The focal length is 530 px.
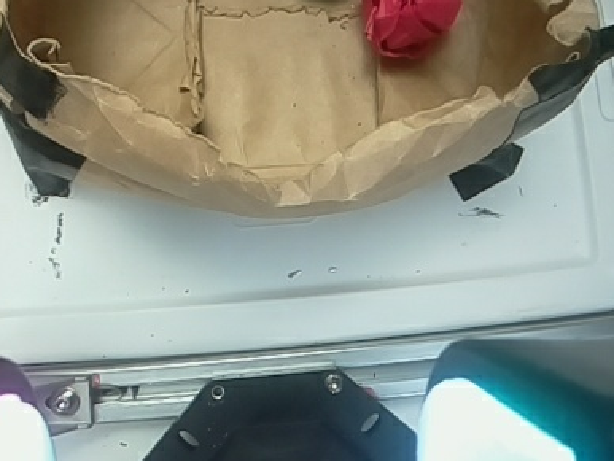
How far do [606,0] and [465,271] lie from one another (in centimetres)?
19.2

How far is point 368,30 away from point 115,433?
25.8 centimetres

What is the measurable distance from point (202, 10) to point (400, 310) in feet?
0.680

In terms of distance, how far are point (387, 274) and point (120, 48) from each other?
0.202 meters

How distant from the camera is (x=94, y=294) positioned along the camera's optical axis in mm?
286

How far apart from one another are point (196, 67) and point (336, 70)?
0.081 meters

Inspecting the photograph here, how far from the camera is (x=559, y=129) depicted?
12.90 inches

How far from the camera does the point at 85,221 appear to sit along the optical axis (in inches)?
11.27

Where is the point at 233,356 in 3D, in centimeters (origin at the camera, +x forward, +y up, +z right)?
(29.6, -7.1, -4.1)

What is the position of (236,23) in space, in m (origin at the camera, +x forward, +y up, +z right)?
(0.299, 0.121, -0.040)

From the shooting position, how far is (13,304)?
27.9 cm

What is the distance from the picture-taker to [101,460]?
28.3cm

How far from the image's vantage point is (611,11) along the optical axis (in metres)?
0.334

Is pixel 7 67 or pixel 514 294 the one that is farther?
pixel 514 294

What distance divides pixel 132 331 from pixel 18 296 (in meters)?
0.070

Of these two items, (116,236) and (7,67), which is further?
(116,236)

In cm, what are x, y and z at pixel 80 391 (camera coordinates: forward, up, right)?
(27.9, -9.1, -12.4)

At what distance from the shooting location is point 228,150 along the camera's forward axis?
11.56 inches

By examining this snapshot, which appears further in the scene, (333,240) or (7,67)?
(333,240)

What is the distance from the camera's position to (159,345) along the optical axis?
0.950 feet

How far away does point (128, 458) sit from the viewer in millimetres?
285
